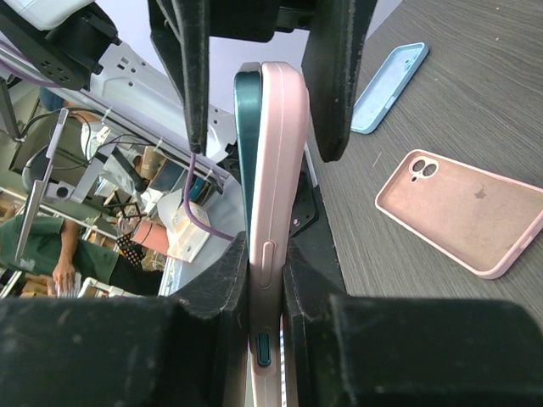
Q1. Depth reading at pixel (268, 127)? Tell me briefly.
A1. 0.087m from the camera.

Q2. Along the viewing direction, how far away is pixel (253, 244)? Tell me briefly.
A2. Roughly 0.101m.

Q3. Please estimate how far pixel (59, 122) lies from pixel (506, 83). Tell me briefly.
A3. I'd say 0.736m.

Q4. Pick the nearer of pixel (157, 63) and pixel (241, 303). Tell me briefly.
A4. Pixel (241, 303) is nearer.

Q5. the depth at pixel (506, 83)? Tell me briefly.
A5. Roughly 0.338m from the viewpoint.

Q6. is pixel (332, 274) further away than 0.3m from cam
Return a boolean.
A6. True

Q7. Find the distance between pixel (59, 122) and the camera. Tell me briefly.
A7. 0.654m, roughly.

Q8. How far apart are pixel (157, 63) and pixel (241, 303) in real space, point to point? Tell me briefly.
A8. Roughly 0.736m.

